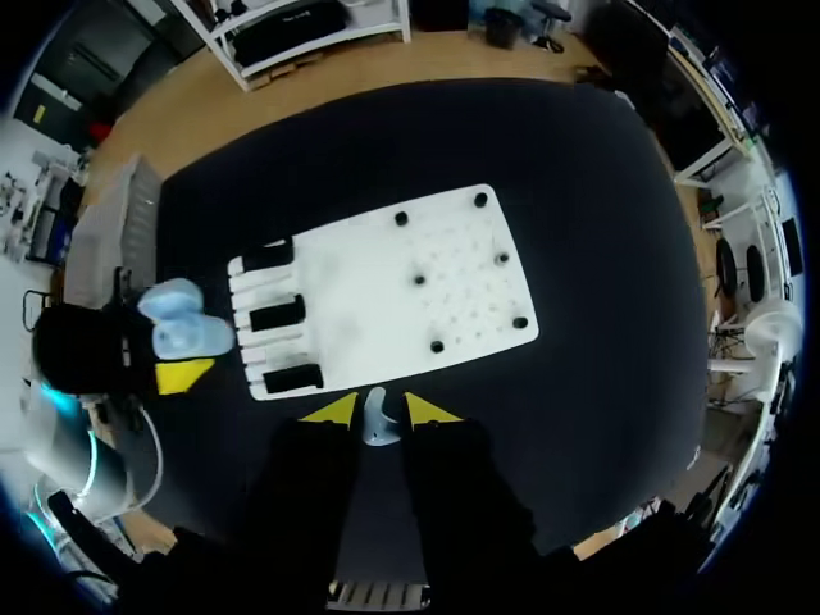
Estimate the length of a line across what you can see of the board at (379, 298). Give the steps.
Actual span ≈ 16.3 cm
Edge pixels: (358, 214), (399, 378)
Apparent span = √((399 − 358)² + (378 − 214)²) = 169 px
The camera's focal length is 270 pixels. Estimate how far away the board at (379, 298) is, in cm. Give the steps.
Distance = focal length × actual span / apparent span = 270 × 16.3 / 169 = 26.0 cm
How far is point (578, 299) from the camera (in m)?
0.234
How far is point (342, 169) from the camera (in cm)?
27.2
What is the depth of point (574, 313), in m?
0.233
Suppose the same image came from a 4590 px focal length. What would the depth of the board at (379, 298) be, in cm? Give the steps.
Distance = focal length × actual span / apparent span = 4590 × 16.3 / 169 = 442.7 cm
